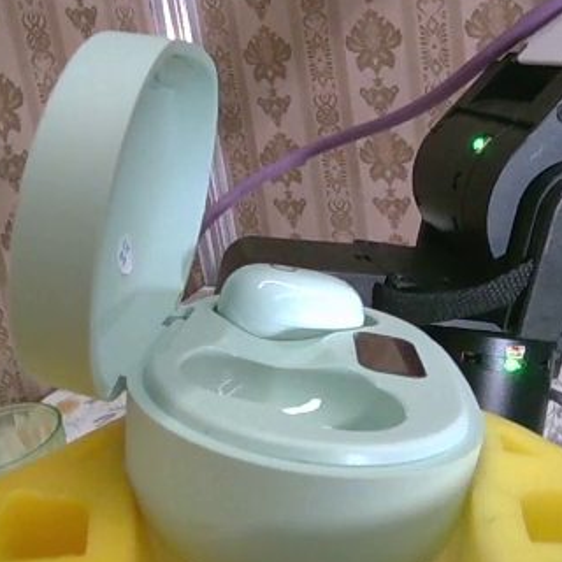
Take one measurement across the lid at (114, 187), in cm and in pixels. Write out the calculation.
Actual size ≈ 3.9 cm
Edges: (74, 390), (145, 35)
Size in the image = √((145 − 74)² + (390 − 35)²) = 362 px
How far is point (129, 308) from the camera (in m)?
0.08
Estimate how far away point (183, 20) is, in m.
0.87
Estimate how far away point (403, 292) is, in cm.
21.4
